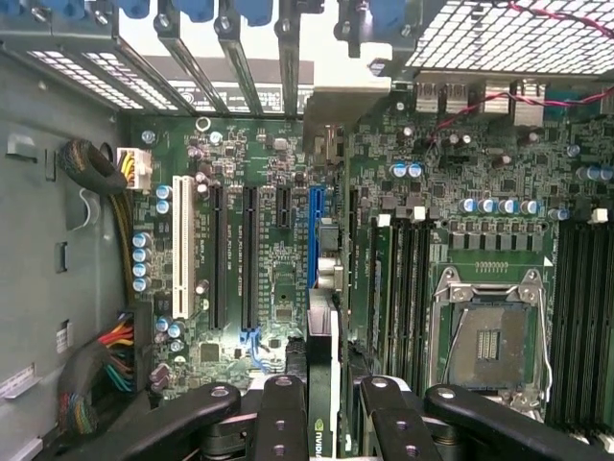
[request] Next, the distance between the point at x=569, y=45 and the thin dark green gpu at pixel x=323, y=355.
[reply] Roughly 0.173m in a straight line.
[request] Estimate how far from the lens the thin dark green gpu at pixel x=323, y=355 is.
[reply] It's 0.127m away.
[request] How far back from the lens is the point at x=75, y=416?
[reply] 0.173m.
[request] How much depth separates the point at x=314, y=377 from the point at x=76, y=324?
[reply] Depth difference is 0.066m.
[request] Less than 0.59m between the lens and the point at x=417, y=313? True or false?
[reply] true
